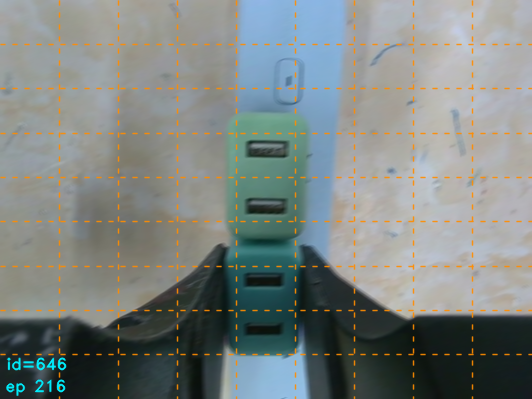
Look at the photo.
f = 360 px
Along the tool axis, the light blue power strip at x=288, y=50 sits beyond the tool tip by 63 millimeters.
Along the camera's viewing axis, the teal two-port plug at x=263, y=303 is 121 millimeters out.
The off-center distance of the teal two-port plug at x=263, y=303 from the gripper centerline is 1 millimeter to the left.
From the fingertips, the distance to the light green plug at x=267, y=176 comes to 47 millimeters.
